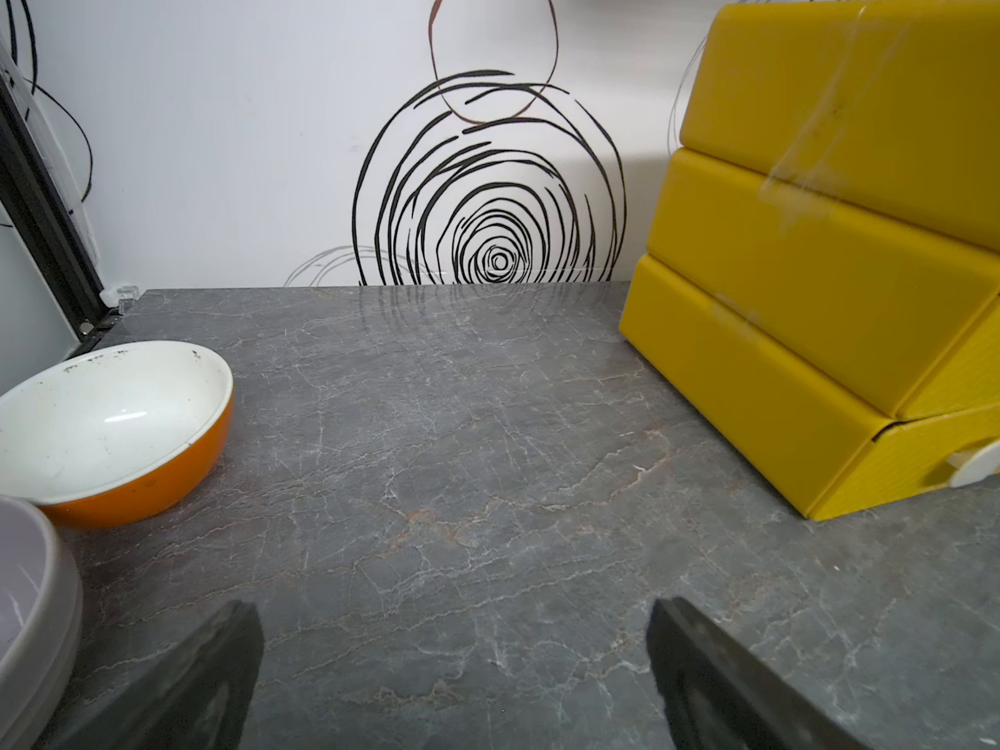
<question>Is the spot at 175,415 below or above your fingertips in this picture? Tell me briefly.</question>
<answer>The spot at 175,415 appears above the fingertips in the picture.</answer>
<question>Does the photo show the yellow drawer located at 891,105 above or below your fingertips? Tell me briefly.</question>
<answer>In the photo, the yellow drawer located at 891,105 is above the fingertips.</answer>
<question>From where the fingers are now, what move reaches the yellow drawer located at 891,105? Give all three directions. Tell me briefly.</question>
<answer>It's 0.192 m to the right, 0.105 m up and 0.151 m forward.</answer>
